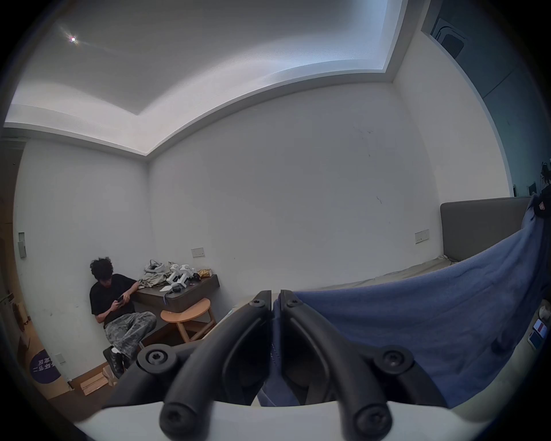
<question>Give me the depth of point (226,140). (Unit: m) Format: JSON</question>
<answer>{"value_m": 1.47}</answer>
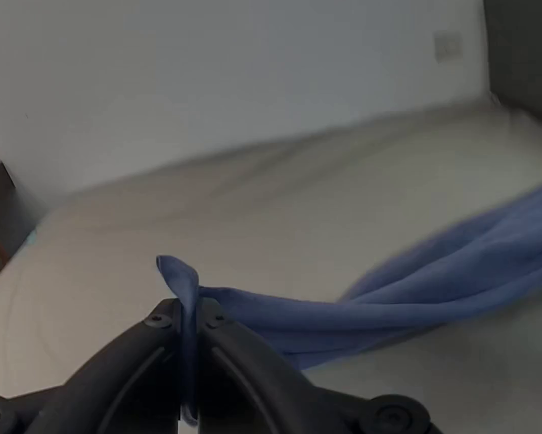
<question>Give me the depth of point (69,136). (Unit: m) Format: JSON</question>
<answer>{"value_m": 0.86}</answer>
